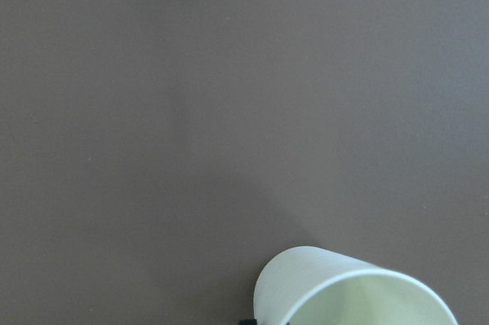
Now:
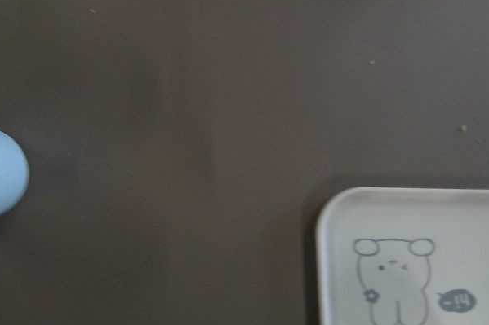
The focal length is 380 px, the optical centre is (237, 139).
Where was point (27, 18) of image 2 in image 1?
out of view
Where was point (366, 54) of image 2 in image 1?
out of view
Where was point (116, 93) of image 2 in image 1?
out of view
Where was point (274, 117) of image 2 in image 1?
out of view
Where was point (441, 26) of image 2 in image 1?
out of view
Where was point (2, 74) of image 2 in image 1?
out of view
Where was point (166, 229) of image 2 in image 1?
out of view
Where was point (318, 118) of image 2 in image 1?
out of view
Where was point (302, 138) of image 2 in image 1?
out of view
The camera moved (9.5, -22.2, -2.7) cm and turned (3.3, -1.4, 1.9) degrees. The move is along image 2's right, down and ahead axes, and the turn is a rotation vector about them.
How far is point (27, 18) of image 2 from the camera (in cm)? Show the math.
Match in image 1: out of view, so can't triangulate
Depth by eye ≈ 27.3 cm
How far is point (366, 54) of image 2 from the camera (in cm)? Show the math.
Match in image 1: out of view, so can't triangulate
Depth by eye ≈ 28.8 cm
